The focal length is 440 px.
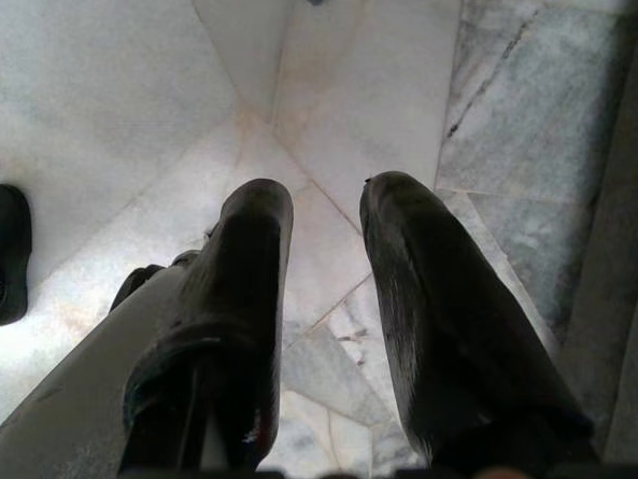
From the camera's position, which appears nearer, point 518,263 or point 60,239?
point 60,239

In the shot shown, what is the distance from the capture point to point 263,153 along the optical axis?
2.083 ft

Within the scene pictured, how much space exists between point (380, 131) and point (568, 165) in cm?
31.6

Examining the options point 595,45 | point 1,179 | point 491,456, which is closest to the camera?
point 491,456

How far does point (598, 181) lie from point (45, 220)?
858 mm

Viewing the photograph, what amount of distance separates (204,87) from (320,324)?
1.302ft

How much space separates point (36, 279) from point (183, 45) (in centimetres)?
40.1

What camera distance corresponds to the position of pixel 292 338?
2.253ft

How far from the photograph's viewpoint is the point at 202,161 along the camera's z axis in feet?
2.05

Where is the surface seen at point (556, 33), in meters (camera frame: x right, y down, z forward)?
(0.369, -0.319, 0.666)

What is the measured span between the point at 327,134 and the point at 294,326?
302mm

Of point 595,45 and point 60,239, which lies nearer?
point 60,239

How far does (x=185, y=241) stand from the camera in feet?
2.10

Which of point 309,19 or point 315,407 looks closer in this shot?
point 309,19

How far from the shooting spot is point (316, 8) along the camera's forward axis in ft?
2.02

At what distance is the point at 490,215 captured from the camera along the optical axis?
0.69 meters

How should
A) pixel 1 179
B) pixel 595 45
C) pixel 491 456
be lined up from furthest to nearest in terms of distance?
1. pixel 595 45
2. pixel 1 179
3. pixel 491 456

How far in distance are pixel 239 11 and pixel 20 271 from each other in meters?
0.48

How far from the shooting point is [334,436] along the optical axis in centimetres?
71.9

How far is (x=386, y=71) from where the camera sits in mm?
642

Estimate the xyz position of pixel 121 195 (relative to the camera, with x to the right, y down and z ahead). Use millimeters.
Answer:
(-288, -64, 619)

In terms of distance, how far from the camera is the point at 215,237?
3.26 inches

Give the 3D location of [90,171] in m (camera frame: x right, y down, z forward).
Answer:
(-0.328, -0.097, 0.610)
